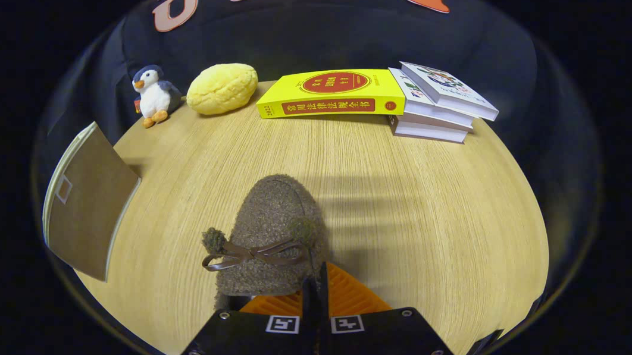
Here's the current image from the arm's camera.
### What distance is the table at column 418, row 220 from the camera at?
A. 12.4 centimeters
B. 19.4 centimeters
B

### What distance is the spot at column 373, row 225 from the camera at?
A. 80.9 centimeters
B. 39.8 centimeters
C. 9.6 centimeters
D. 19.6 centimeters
D

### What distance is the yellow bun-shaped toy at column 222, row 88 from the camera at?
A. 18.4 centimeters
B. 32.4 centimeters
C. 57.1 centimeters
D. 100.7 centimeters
B

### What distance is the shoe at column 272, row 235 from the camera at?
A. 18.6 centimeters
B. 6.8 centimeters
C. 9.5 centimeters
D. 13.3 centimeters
D

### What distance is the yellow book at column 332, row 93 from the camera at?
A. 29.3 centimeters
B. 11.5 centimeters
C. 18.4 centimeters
A

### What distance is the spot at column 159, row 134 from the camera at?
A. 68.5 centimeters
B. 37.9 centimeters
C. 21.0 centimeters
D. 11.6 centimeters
B

